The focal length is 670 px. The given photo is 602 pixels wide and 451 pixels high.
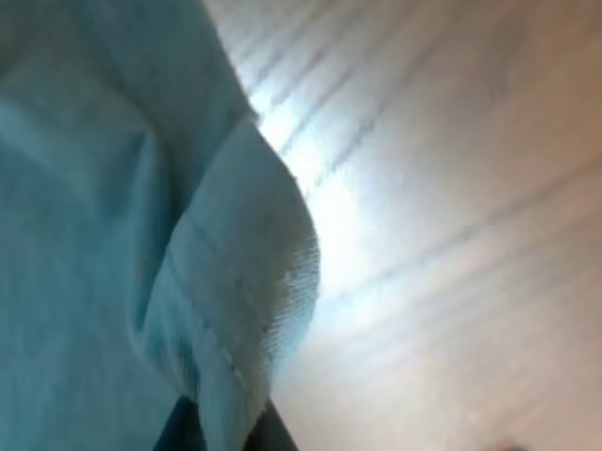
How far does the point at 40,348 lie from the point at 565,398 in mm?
251

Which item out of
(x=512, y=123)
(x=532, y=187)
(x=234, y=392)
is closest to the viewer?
(x=234, y=392)

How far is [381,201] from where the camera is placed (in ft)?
0.70

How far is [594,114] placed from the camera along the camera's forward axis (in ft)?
0.71

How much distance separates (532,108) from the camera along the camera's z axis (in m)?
0.21

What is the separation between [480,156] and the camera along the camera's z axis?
0.701 feet

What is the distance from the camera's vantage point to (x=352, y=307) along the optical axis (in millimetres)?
244

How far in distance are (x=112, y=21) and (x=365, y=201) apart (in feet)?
0.33

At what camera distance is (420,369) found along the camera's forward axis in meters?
0.28

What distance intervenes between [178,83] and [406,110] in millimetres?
73

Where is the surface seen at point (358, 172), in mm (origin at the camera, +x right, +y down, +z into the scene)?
(17, -16, 204)

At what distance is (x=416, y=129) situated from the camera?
0.20 m

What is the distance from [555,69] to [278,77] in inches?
3.24

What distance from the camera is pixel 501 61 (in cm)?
19.2

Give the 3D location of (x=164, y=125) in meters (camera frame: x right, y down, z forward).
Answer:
(-0.031, -0.023, 0.149)

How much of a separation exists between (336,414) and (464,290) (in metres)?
0.08

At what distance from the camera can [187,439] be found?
77 mm

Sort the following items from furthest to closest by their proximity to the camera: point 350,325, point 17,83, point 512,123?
point 350,325 > point 512,123 > point 17,83

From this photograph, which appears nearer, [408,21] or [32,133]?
[32,133]

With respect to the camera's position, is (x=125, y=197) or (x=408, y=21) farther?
(x=408, y=21)

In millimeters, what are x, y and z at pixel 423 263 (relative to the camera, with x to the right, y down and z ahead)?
(41, 13, 239)

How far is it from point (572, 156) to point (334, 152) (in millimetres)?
81

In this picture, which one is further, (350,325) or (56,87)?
(350,325)
